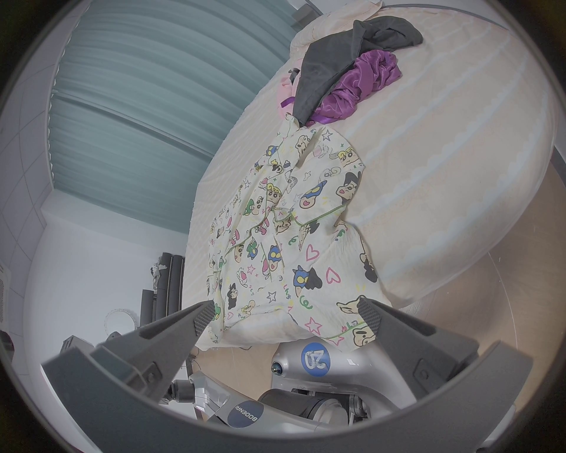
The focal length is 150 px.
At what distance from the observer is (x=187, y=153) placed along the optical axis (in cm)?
145.9

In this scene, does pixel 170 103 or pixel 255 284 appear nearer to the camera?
pixel 255 284

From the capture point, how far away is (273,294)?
265 mm

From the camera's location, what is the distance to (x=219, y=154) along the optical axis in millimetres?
1143

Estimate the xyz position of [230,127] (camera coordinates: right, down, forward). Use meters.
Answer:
(-0.543, -1.043, 1.391)

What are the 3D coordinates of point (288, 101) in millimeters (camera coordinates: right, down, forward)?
(18, -388, 392)

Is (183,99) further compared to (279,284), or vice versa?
(183,99)

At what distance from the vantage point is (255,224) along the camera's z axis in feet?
1.196

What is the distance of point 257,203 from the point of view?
15.36 inches

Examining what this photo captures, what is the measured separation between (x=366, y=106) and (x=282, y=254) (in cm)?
33.1

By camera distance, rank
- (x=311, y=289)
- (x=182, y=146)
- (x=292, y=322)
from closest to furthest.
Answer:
1. (x=311, y=289)
2. (x=292, y=322)
3. (x=182, y=146)

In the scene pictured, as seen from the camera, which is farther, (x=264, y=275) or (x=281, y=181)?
(x=281, y=181)

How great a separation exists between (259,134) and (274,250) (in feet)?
1.685

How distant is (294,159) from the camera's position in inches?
12.33

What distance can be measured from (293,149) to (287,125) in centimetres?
10.5

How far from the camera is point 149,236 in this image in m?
2.017

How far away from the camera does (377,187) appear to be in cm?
18.5

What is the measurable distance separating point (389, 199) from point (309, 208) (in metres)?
0.112

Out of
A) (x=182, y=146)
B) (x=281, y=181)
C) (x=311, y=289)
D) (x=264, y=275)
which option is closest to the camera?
(x=311, y=289)

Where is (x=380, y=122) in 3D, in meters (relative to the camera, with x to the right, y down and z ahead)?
(0.165, -0.175, 0.198)

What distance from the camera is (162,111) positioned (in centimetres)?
102.4

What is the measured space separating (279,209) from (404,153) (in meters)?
0.236

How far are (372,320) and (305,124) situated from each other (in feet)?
1.287
